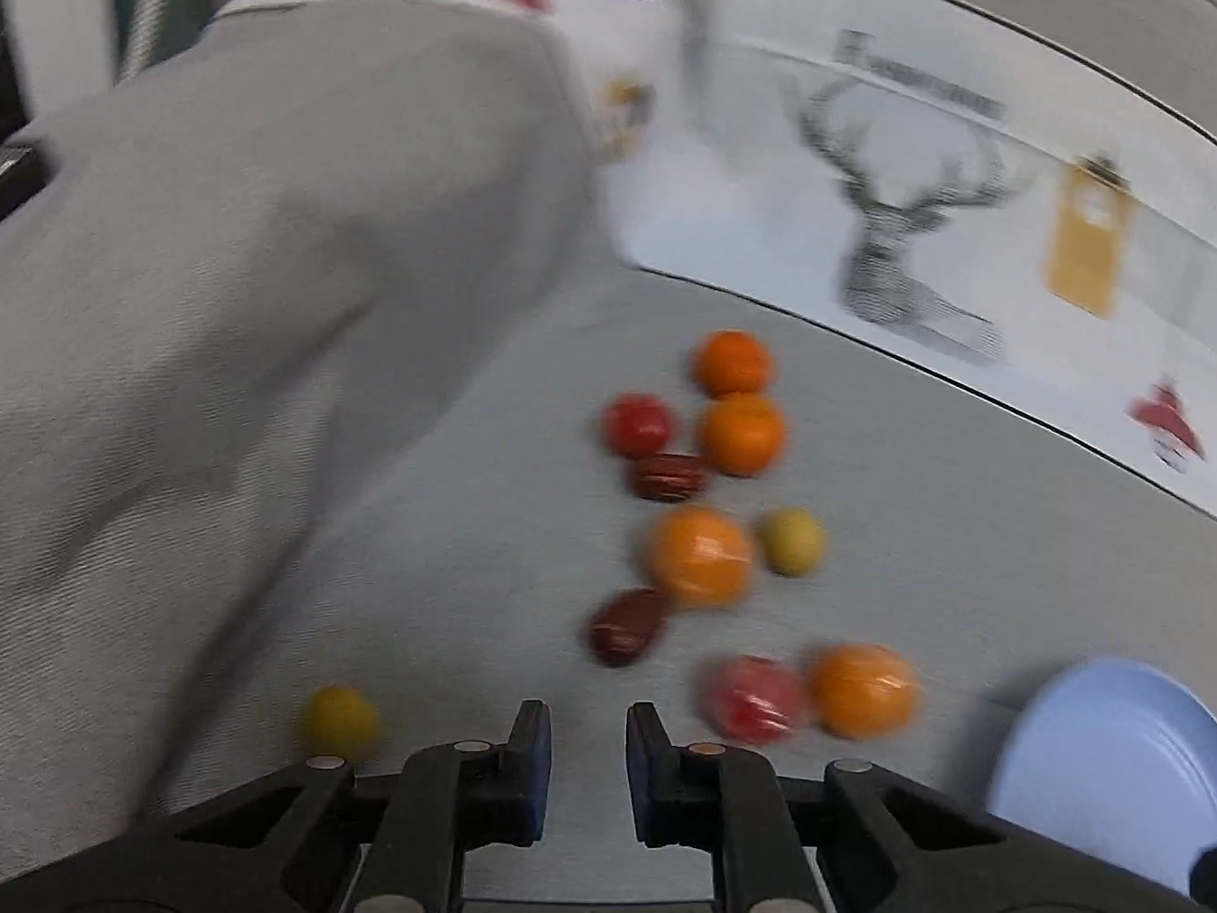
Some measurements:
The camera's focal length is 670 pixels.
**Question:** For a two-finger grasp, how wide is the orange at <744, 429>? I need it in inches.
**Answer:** 1.5 in

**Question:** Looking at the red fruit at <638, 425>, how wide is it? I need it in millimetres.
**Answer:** 32 mm

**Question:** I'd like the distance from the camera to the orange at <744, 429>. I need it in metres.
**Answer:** 0.284 m

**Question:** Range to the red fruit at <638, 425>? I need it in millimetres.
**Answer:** 285 mm

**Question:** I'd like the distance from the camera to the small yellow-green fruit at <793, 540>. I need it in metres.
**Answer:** 0.261 m

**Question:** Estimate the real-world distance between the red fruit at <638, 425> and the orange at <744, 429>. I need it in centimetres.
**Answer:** 4.6 cm

